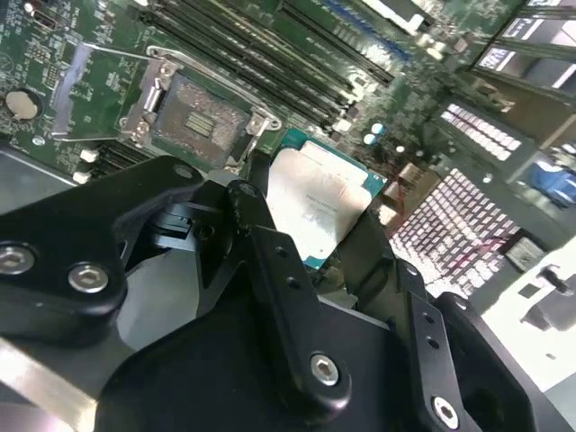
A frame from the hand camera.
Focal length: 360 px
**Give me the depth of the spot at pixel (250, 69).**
about 24.3 centimetres

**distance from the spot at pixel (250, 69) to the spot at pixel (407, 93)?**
about 11.3 centimetres

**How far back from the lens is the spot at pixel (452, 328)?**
about 10.6 centimetres

